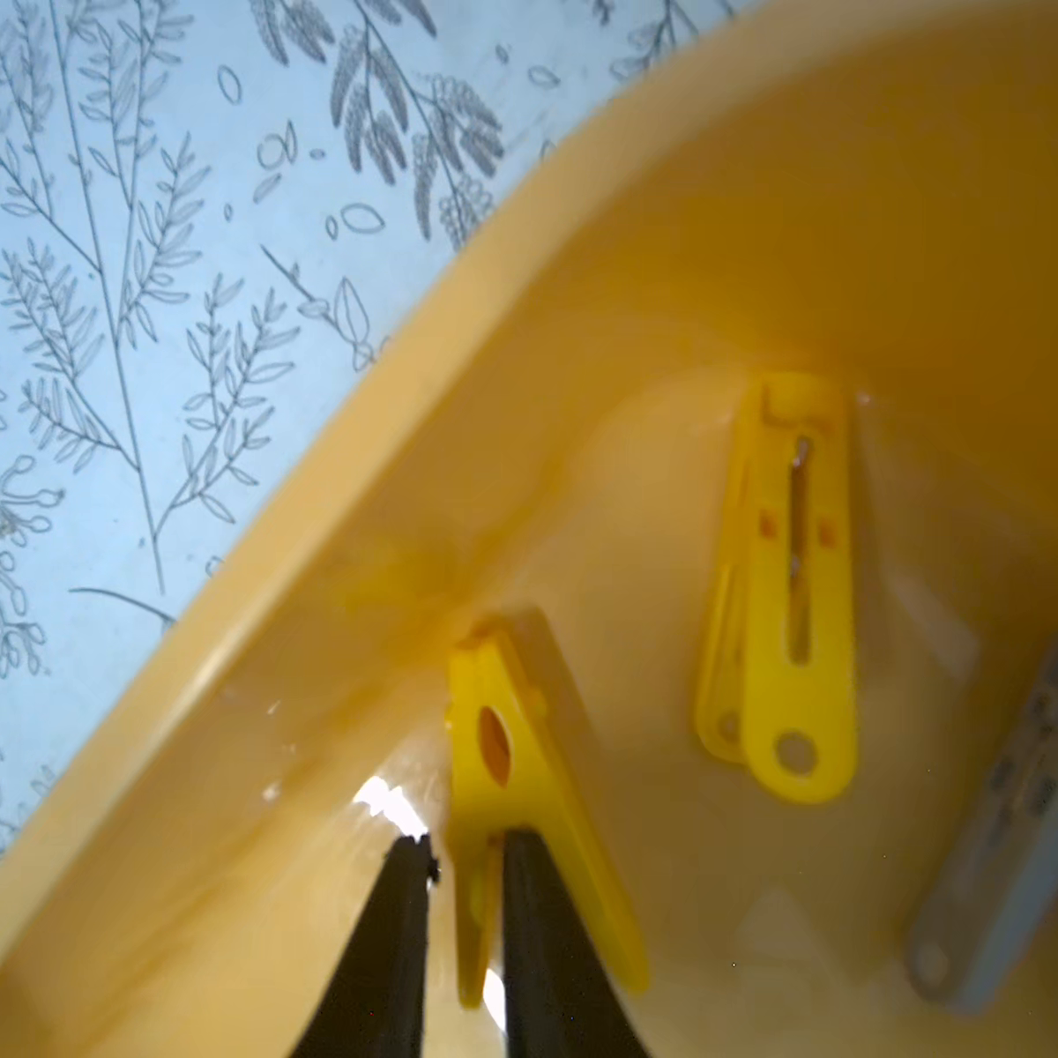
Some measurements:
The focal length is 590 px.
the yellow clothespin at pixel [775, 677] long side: 5.5 centimetres
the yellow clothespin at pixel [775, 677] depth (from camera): 7.6 centimetres
